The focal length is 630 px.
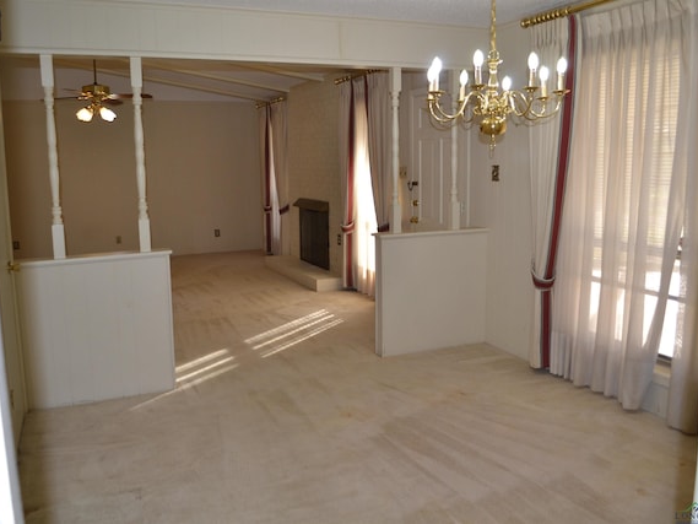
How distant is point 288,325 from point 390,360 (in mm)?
1392

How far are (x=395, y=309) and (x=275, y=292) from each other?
270 cm

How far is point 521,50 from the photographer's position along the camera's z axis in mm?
4851

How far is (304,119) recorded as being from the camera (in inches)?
334

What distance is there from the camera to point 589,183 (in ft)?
13.9

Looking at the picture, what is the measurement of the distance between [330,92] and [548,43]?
3.69 metres

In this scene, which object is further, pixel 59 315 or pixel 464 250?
pixel 464 250

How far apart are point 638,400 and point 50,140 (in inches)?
161

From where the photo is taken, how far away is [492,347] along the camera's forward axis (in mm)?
5415

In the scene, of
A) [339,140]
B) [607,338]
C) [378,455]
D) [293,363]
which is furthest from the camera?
[339,140]

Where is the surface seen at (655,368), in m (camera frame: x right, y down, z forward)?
(1.91, 0.66, 3.98)

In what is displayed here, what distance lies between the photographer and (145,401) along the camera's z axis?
429 cm

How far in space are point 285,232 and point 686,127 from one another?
6.85 meters

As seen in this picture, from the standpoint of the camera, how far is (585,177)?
4.27 meters

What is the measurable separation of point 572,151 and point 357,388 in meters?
2.19

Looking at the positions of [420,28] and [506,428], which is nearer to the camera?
[506,428]

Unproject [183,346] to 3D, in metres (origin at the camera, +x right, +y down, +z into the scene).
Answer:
(-1.43, 0.73, 5.47)

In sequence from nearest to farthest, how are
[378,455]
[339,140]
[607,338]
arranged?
[378,455], [607,338], [339,140]

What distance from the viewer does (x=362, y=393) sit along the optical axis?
4.37 metres

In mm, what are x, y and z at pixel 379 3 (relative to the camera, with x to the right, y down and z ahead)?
(212, -1794, 4399)

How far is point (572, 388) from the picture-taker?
4.42 meters

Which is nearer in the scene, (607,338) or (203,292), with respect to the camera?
(607,338)

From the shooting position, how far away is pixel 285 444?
360 centimetres
